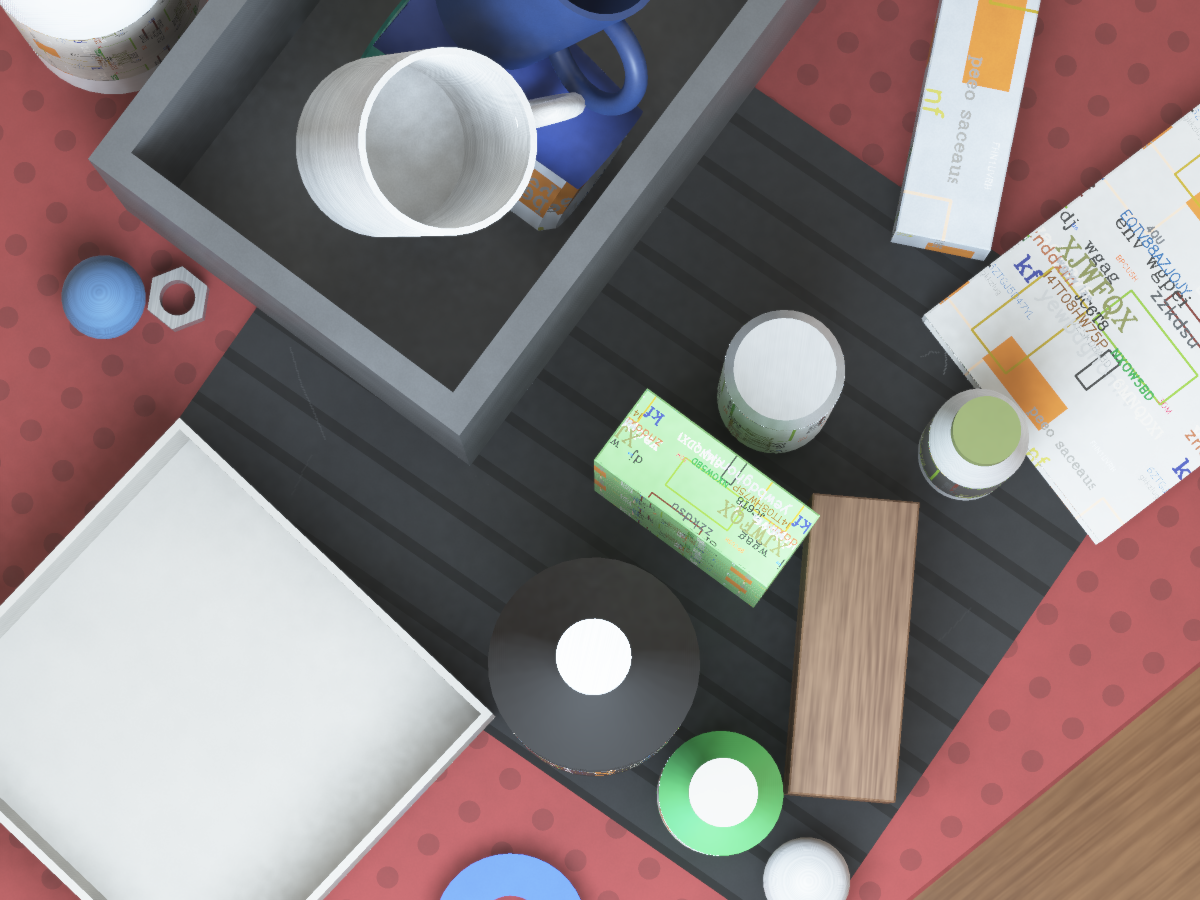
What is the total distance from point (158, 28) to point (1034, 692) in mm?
505

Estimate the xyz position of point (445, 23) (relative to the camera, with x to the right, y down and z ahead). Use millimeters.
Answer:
(-67, -186, 2095)

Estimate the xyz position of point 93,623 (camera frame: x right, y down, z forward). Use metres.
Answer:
(-0.234, 0.080, 2.221)

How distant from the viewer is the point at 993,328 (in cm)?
221.3

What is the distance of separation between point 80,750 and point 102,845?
45 millimetres

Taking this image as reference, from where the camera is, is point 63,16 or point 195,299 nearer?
point 63,16

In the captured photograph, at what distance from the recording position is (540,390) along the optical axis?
2233 millimetres

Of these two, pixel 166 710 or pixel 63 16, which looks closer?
pixel 63 16

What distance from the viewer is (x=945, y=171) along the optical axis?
219.9 centimetres

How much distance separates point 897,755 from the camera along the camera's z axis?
84.66 inches

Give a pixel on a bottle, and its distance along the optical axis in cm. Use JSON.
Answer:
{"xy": [594, 665], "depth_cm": 191.2}

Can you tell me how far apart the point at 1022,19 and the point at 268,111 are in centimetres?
35.3

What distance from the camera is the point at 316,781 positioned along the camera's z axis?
221.5 cm

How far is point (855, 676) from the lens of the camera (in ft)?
7.064

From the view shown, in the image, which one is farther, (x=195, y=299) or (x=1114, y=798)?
(x=1114, y=798)

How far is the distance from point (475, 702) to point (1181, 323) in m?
0.370

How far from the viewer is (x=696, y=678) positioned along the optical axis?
198.8 cm

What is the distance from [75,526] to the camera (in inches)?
87.76
